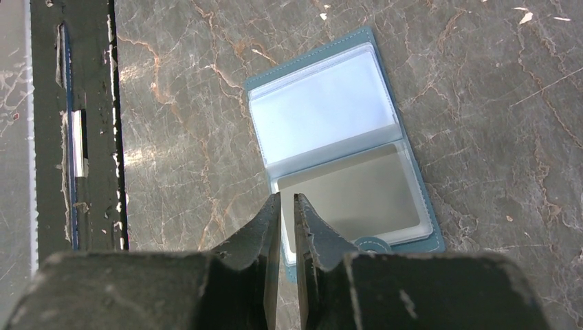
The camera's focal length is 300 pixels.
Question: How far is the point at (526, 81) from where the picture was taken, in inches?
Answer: Roughly 7.0in.

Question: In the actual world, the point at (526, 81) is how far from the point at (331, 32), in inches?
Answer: Roughly 5.1in.

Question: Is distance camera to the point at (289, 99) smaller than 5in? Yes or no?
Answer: No.

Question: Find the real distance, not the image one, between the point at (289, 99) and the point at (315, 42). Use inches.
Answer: Roughly 2.0in.

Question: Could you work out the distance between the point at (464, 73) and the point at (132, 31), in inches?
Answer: Roughly 11.6in.

